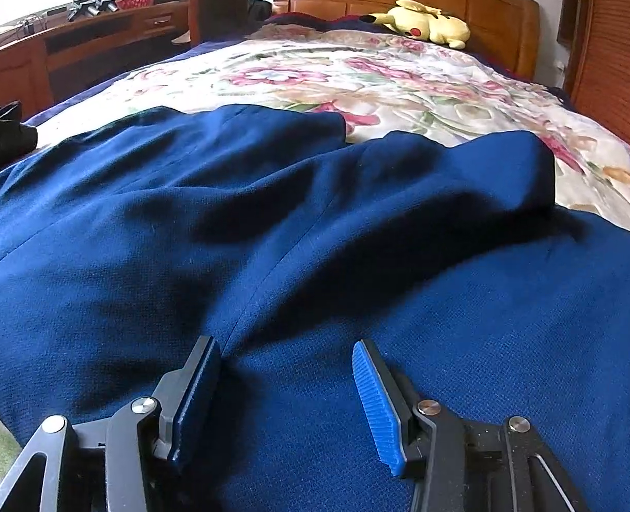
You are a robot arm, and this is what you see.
(1) the camera and pixel 407,474 less than 3.5 in apart?
Solution: yep
(2) Could you estimate how much farther pixel 130,21 is from the camera than pixel 373,362?
Solution: 37.2 in
(3) Depth estimate for pixel 494,438, please.
Solution: 2.7 in
(4) Say whether pixel 381,34 sits closer to the lens than pixel 475,477 does.
Solution: nope
(5) Quick one: depth of pixel 263,35?
Solution: 49.1 in
